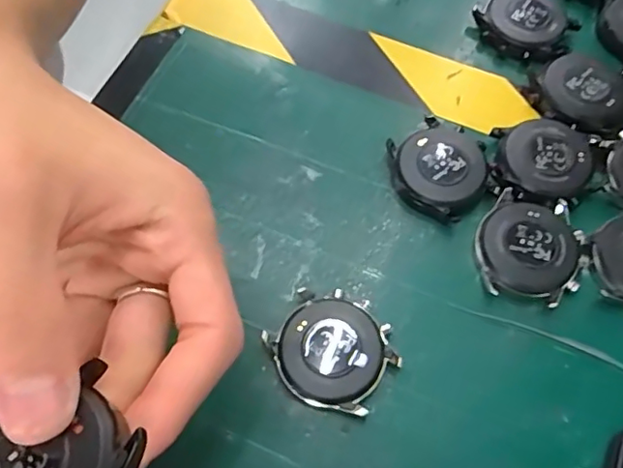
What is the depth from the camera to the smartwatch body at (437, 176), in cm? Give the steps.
Edges: (434, 116), (434, 219)
Physical size across the line of sight ~ 4.9 cm
Size in pixels = 219 - 116 = 103 px
Focal length ~ 580 px
Depth = focal length * physical size / size in pixels = 580 * 4.9 / 103 = 27.6 cm
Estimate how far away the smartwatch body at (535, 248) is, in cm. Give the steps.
Edges: (509, 188), (509, 293)
Physical size across the line of sight ~ 4.7 cm
Size in pixels = 293 - 188 = 105 px
Depth = focal length * physical size / size in pixels = 580 * 4.7 / 105 = 26.0 cm
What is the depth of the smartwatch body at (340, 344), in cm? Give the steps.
Edges: (263, 330), (366, 416)
Physical size across the line of sight ~ 5.6 cm
Size in pixels = sqrt((366 - 263)**2 + (416 - 330)**2) = 134 px
Depth = focal length * physical size / size in pixels = 580 * 5.6 / 134 = 24.2 cm
